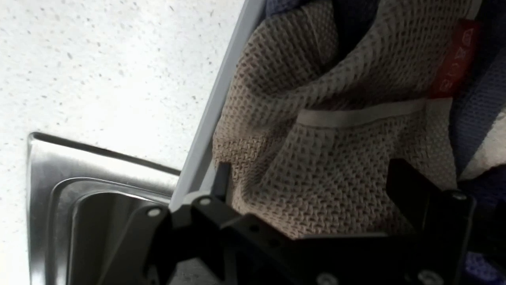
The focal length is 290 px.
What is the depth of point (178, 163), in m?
0.259
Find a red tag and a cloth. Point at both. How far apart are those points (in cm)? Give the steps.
Red tag: pixel (457, 60), depth ≈ 16.5 cm
Cloth: pixel (315, 194), depth ≈ 15.8 cm
Gap in the image plane ≈ 11.2 cm
Depth gap = 16.5 - 15.8 = 0.7 cm
Distance = √(gap in the image plane² + depth gap²) = √(11.2² + 0.7²) = 11.2 cm
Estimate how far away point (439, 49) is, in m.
0.162
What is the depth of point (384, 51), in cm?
15.0
